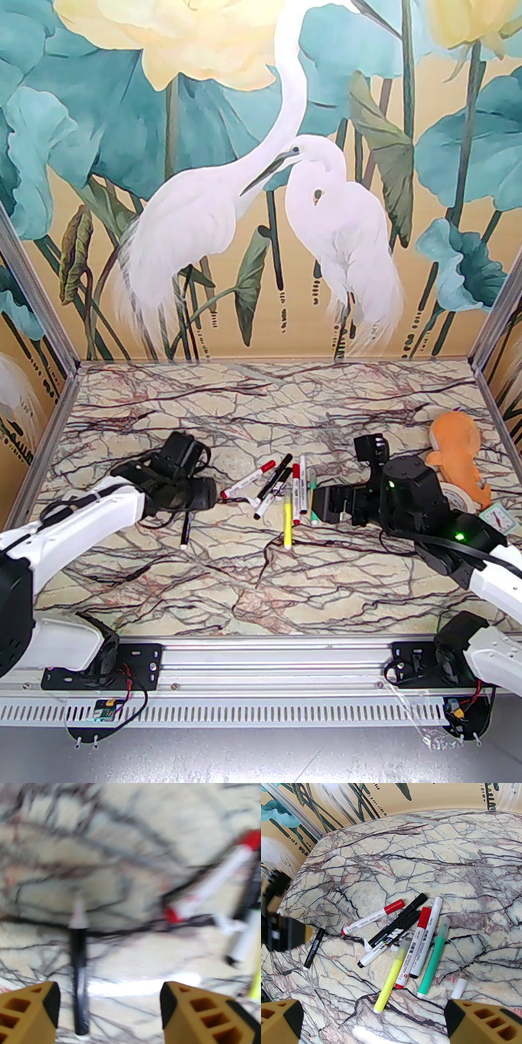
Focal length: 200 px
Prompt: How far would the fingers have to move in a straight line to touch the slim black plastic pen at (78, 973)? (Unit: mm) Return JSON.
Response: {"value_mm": 52}

